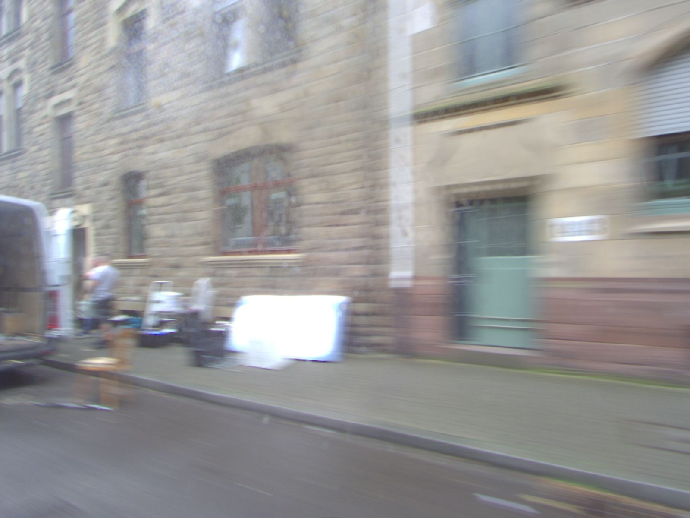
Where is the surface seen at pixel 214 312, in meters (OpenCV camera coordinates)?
(-2.60, 1.02, 8.33)

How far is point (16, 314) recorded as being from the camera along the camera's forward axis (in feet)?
21.2

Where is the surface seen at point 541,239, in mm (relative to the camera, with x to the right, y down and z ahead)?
(2723, -260, 6003)

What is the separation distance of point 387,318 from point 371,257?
954mm

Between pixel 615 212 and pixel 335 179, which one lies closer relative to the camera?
pixel 615 212

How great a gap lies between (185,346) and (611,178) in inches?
276

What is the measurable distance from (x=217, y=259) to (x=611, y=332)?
21.5 feet

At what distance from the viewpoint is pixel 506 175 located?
19.6ft

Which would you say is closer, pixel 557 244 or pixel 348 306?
pixel 557 244

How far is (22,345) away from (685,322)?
8329mm

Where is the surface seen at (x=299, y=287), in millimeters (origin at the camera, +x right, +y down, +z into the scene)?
(-804, 485, 7378)

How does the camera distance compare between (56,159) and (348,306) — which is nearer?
(348,306)

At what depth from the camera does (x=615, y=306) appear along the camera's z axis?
207 inches

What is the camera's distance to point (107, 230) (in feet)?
33.7

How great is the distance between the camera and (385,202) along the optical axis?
22.3 feet

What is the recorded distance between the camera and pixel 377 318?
678 centimetres

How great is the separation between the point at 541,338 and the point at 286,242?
734cm

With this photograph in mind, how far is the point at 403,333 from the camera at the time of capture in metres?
6.43

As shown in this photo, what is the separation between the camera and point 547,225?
5.78 metres

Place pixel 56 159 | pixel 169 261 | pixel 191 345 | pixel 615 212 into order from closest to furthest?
pixel 615 212, pixel 191 345, pixel 169 261, pixel 56 159

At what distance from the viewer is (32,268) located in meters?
6.39

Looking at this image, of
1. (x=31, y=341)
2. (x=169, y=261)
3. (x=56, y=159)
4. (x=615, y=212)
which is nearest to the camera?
(x=615, y=212)

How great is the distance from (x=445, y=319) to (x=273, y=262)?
3154mm
